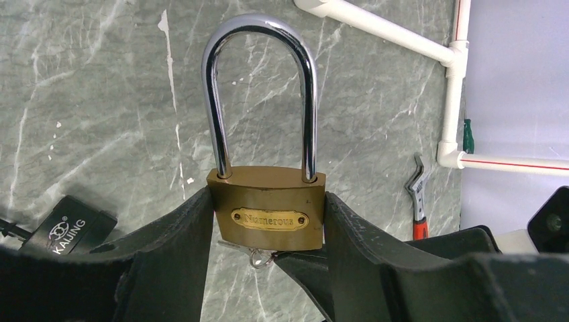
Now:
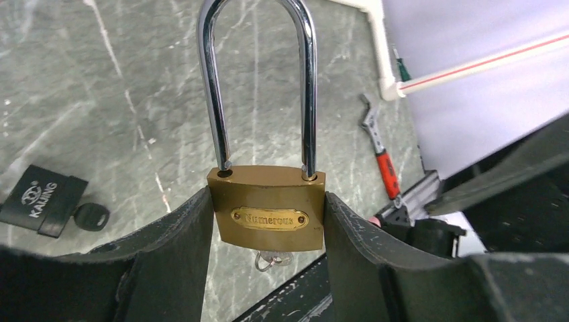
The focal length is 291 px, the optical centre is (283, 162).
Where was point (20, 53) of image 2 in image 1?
[83, 75]
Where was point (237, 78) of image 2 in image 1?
[294, 123]
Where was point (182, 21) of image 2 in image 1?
[252, 56]
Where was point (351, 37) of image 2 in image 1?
[423, 91]
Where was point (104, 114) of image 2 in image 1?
[149, 147]
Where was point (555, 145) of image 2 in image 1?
out of view
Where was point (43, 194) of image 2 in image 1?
[70, 231]
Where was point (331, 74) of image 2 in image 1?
[391, 130]
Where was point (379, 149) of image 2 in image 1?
[419, 217]
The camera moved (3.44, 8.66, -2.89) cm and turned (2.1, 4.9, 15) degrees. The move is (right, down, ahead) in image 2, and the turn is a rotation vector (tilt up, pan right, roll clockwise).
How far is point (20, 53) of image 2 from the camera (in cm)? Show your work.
Same point in image 1: (83, 75)
Lens distortion: small
With the camera's turn undone = (83, 75) rotated by (-2.1, -4.9, -15) degrees = (30, 142)
Parallax in y = 142 - 53 = 89 px
Pixels from centre = 142 - 162 = -20 px
Depth = (focal length * move down - pixels from centre * move ahead) / parallax = (291 * 8.66 - (-20) * (-2.89)) / 89 = (2520.06 - 57.8) / 89 = 2462.26 / 89 = 27.7 cm
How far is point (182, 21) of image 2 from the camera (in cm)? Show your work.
Same point in image 1: (252, 56)
Lens distortion: small
With the camera's turn undone = (252, 56) rotated by (-2.1, -4.9, -15) degrees = (202, 81)
Parallax in y = 81 - 21 = 60 px
Pixels from centre = 81 - 162 = -81 px
Depth = (focal length * move down - pixels from centre * move ahead) / parallax = (291 * 8.66 - (-81) * (-2.89)) / 60 = (2520.06 - 234.09) / 60 = 2285.97 / 60 = 38.1 cm
